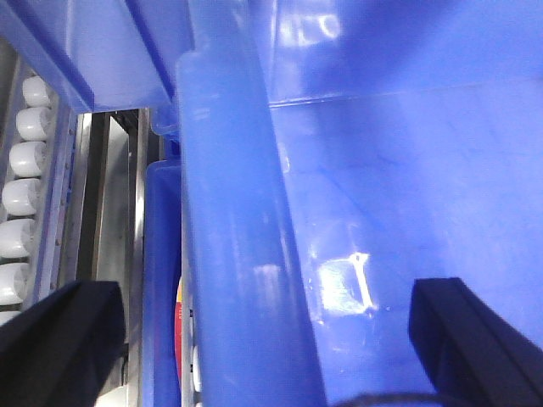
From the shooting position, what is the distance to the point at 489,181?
0.944 ft

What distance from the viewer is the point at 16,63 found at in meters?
0.453

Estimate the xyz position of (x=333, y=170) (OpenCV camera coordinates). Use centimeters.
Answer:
(5.0, -1.0, 28.7)

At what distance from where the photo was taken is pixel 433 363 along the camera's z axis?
0.315 feet

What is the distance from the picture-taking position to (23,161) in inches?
14.52

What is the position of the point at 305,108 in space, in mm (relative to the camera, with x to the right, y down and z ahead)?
(33, -55, 305)

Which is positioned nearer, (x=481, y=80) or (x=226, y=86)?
(x=226, y=86)

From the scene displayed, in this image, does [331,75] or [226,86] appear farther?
[331,75]

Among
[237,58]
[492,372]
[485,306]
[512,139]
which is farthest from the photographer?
[512,139]

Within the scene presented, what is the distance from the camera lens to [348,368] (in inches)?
9.65

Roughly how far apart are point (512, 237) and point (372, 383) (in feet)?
0.431

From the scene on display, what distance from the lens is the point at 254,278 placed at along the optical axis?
9.2cm

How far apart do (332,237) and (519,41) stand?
0.594ft

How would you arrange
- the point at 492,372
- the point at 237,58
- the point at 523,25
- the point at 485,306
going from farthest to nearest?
the point at 523,25 > the point at 237,58 > the point at 485,306 > the point at 492,372

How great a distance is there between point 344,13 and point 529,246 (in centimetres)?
18.9

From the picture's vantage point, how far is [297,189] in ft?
0.925

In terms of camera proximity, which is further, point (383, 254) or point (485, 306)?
point (383, 254)

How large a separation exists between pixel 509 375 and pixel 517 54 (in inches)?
11.21

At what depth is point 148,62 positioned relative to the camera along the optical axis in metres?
0.315

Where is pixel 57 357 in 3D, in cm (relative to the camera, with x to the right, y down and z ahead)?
(-3.9, 3.3, 8.1)

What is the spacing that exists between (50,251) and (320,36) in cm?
27.4

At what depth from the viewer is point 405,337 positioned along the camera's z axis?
25.6cm
